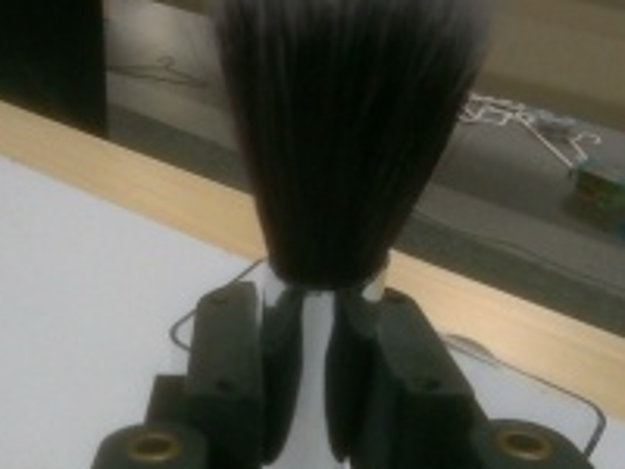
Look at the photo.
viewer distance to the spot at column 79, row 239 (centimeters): 42.4
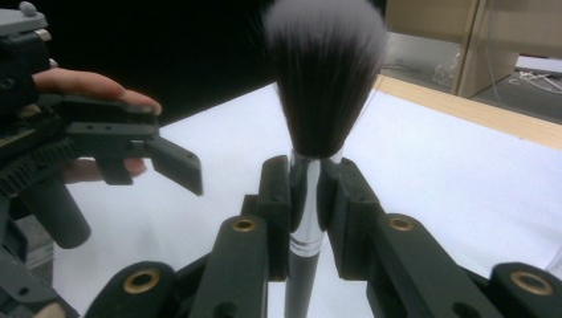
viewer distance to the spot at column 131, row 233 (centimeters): 30.5
